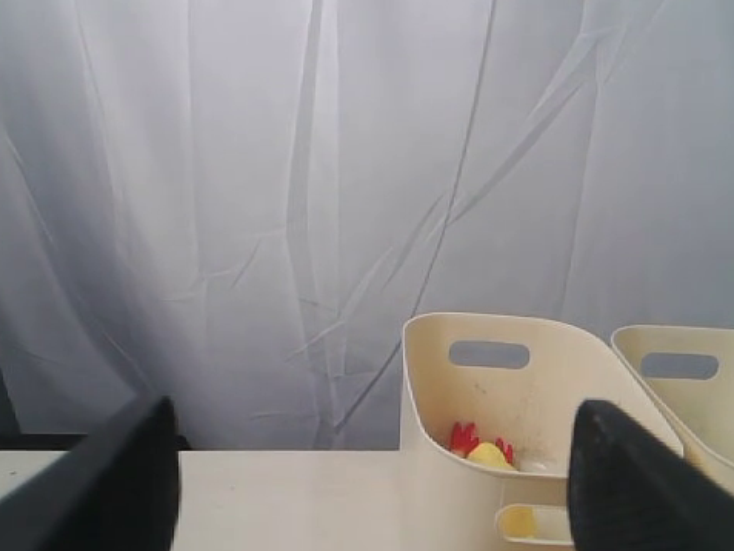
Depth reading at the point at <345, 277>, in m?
0.823
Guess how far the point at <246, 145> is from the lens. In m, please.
0.761
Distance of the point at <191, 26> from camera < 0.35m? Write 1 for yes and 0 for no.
0
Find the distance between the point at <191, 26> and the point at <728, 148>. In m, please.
0.558
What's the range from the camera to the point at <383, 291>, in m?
0.831
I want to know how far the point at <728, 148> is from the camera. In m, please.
0.791
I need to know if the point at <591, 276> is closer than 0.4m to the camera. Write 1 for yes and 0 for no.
0
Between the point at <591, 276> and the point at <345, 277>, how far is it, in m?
0.273
